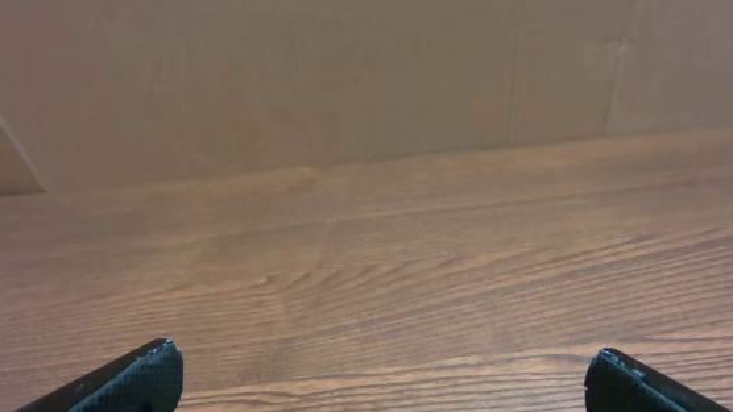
Input: dist the spot at pixel (626, 323) to the spot at pixel (704, 259)? Use centimetres. Digits only.
Output: 12.4
Input: Does the camera see the spot at pixel (32, 30) at a greater distance than the spot at pixel (550, 360)? Reply YES or NO.
Output: YES.
Input: Estimate depth: the spot at pixel (704, 259). Use centimetres. Digits only.
Output: 36.3
Input: whether the spot at pixel (626, 323) is farther from the viewer than the spot at pixel (150, 378)
Reply YES or NO.
Output: YES.
